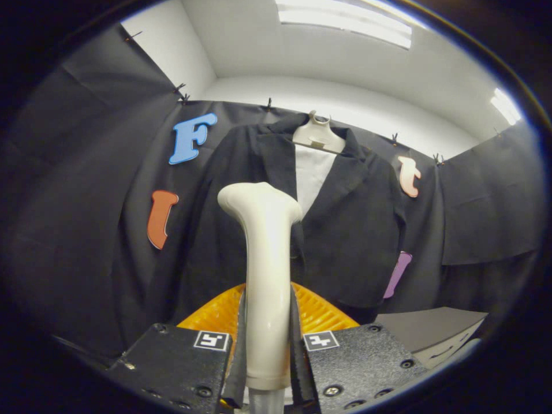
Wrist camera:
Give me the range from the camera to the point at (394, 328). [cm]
Looking through the camera, the point at (394, 328) is about 32.2cm away.

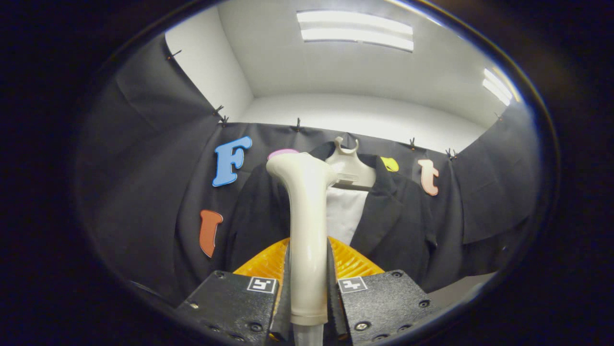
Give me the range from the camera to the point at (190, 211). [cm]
Looking through the camera, the point at (190, 211) is about 59.9cm away.

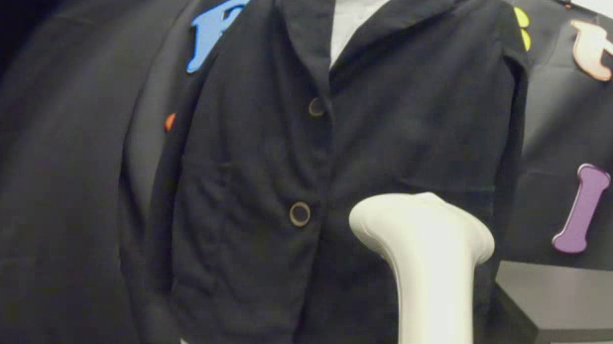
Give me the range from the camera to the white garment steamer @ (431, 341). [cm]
Looking through the camera, the white garment steamer @ (431, 341) is about 9.6cm away.

